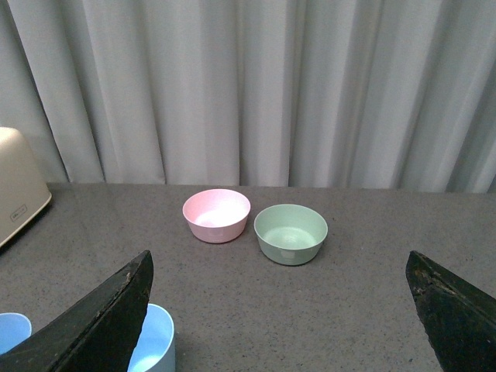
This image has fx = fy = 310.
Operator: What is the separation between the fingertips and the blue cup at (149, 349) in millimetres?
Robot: 325
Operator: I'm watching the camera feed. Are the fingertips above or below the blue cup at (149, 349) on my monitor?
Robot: above
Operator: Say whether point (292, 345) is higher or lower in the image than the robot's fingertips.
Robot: lower
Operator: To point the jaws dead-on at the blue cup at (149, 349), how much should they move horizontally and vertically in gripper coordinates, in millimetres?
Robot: 123 left and 267 down
